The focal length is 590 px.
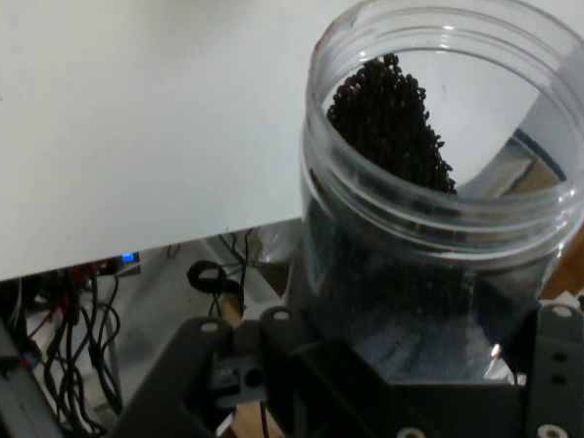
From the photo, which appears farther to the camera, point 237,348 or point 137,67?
point 137,67

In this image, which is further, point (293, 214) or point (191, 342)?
point (293, 214)

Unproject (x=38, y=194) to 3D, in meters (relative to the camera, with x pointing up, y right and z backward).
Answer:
(0.013, -0.135, -0.320)

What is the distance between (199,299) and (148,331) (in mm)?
168

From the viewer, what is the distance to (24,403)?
561 mm

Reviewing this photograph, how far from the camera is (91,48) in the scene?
0.923 ft

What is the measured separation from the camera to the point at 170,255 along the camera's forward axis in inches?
58.52

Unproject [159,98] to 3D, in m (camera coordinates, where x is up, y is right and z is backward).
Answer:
(0.066, -0.073, -0.328)

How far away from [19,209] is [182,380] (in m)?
0.237

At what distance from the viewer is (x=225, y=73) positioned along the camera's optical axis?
34.7 centimetres

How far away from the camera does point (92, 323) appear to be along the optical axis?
27.82 inches

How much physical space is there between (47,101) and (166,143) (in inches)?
3.20

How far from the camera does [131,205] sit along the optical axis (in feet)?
1.220

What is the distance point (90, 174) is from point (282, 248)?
1395 mm

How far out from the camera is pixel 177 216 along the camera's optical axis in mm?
409

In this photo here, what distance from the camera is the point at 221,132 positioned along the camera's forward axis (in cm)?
38.0

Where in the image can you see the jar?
(449, 210)

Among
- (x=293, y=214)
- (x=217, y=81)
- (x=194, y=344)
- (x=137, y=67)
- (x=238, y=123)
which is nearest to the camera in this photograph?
(x=194, y=344)
